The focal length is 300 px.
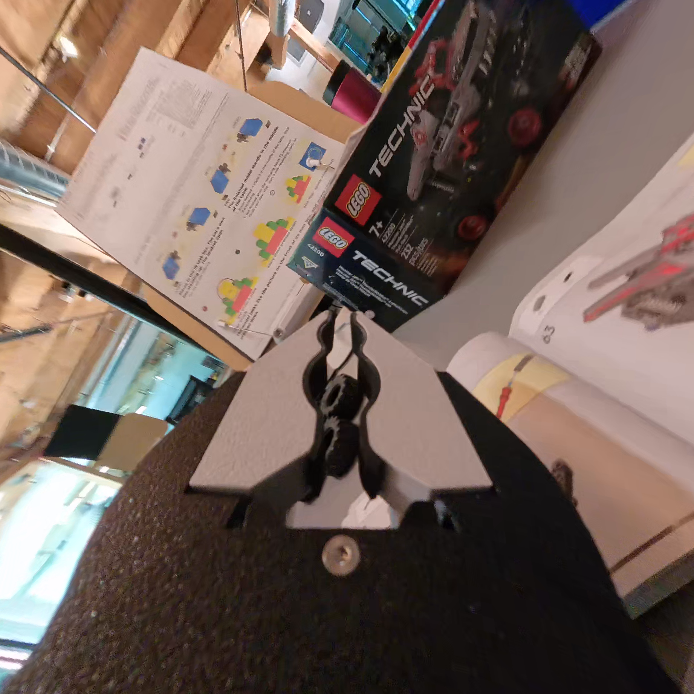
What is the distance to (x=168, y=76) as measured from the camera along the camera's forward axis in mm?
433

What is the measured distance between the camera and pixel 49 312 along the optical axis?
451.2 centimetres

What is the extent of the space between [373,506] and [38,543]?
692.8cm

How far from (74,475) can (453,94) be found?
6.94 metres

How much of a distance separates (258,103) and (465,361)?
16.78 inches

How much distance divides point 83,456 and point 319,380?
2.07 metres

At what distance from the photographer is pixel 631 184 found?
0.587ft

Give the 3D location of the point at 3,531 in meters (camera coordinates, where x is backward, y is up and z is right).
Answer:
(-4.416, -2.724, -5.096)

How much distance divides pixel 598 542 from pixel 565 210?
20.8 cm

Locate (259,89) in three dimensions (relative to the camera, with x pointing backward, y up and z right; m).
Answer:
(-0.391, 0.333, -0.115)

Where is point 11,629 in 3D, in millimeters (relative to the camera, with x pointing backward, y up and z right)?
(-3825, -3623, -4312)

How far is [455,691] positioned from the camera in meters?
0.04

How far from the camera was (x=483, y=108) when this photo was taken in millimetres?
261

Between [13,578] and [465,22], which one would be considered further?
[13,578]

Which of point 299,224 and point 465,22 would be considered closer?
point 465,22

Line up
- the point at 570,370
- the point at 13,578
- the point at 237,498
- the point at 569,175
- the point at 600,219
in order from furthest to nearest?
1. the point at 13,578
2. the point at 569,175
3. the point at 600,219
4. the point at 570,370
5. the point at 237,498

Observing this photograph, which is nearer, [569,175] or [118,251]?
[569,175]

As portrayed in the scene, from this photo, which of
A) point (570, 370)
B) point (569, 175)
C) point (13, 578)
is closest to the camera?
point (570, 370)

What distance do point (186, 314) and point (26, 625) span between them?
21.099 ft

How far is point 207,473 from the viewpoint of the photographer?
0.07m

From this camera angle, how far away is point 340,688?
3.8cm

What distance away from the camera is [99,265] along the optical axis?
157.19 inches

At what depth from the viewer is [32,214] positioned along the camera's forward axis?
8.921ft
